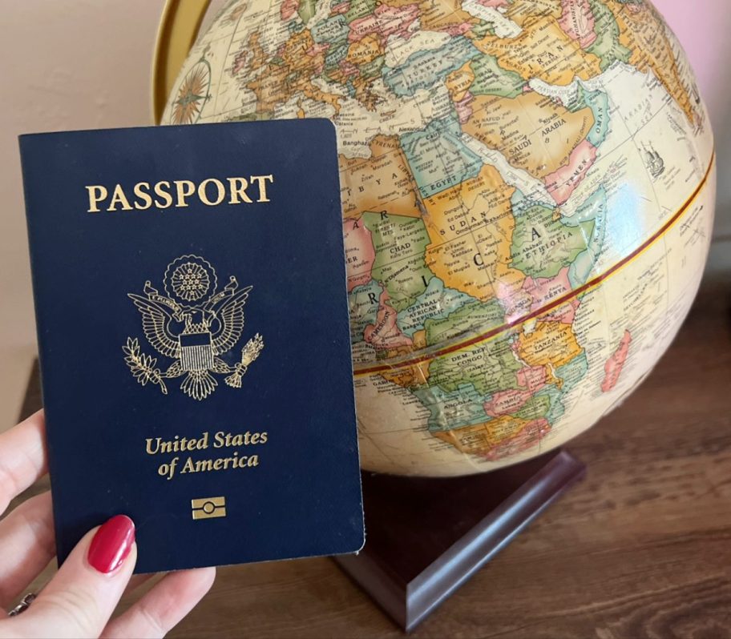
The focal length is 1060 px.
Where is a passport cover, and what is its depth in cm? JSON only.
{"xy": [196, 340], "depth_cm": 31.7}
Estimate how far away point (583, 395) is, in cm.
36.3
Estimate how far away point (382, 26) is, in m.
0.33
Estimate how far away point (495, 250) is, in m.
0.33
